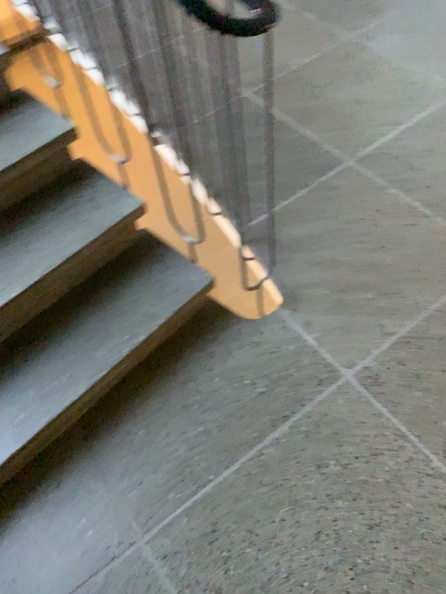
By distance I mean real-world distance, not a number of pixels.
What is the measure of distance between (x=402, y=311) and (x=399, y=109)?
1086 millimetres

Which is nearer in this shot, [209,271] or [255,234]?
[209,271]

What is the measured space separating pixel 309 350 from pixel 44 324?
82cm

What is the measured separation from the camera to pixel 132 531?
128 cm

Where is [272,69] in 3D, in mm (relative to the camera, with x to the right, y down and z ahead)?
(250, -1113, 2496)

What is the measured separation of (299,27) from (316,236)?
1.51 metres

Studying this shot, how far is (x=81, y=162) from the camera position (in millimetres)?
1796

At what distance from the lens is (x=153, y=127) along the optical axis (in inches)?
93.3

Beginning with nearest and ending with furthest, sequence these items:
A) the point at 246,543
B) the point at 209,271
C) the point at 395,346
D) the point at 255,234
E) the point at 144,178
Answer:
the point at 246,543, the point at 395,346, the point at 209,271, the point at 255,234, the point at 144,178

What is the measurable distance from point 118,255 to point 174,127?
865mm

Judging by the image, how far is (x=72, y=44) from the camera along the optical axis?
2.79 metres

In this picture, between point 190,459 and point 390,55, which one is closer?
point 190,459

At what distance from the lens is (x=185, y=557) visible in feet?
4.05

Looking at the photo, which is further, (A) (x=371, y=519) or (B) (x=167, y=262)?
(B) (x=167, y=262)

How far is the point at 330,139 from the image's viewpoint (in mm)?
2133

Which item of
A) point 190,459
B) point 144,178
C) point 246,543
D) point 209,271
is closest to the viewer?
point 246,543

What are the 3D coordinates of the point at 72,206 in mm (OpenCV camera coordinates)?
(-486, -274, 1612)

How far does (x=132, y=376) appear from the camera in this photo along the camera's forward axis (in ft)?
5.06

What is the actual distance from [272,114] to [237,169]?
508 mm

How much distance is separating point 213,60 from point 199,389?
189cm

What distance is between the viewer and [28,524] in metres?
1.31

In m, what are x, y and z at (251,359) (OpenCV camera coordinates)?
(0.09, 0.21, 1.54)

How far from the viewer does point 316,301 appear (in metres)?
1.65
